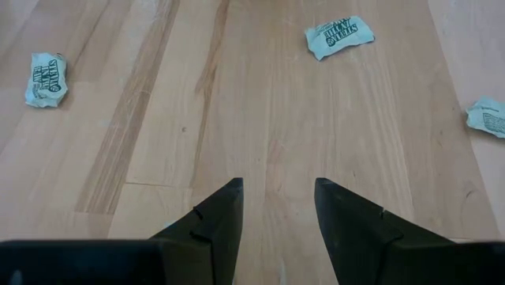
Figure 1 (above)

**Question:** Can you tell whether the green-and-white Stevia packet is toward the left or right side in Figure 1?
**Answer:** left

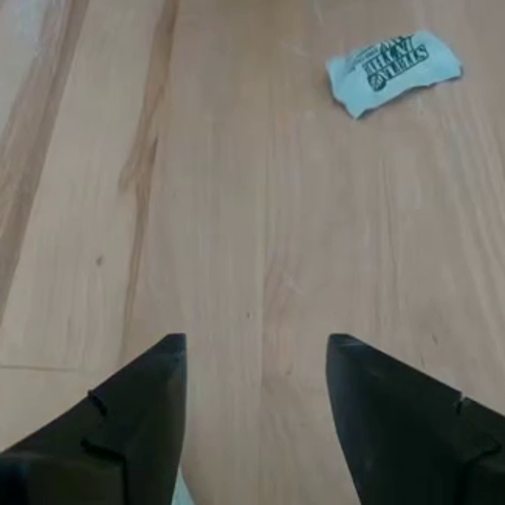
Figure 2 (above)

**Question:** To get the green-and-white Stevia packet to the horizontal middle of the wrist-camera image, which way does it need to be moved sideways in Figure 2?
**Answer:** left

